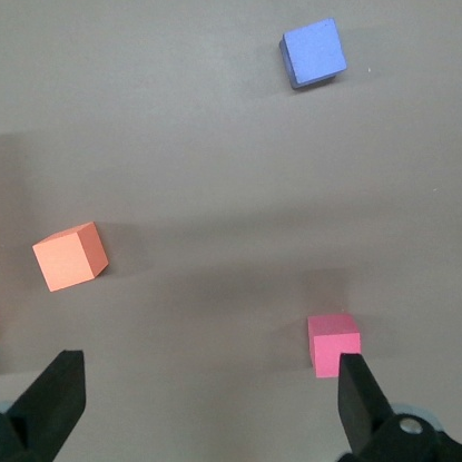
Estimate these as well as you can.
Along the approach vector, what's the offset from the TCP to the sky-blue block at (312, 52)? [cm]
Around 33.9 cm.
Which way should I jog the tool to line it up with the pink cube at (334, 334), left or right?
Right.
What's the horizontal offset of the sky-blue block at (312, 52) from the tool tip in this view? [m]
0.090 m to the right.
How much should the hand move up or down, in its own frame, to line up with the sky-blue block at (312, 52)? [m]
0.199 m up.
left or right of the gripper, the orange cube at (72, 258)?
Left.
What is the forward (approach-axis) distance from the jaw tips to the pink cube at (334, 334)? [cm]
Around 36.5 cm.
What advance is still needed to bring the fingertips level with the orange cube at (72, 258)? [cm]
Around 35.9 cm.
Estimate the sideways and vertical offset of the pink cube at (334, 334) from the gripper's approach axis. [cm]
12.7 cm to the right, then 13.9 cm down.
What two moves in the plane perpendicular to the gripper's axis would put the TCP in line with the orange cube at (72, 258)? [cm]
19.5 cm to the left, then 4.2 cm down.
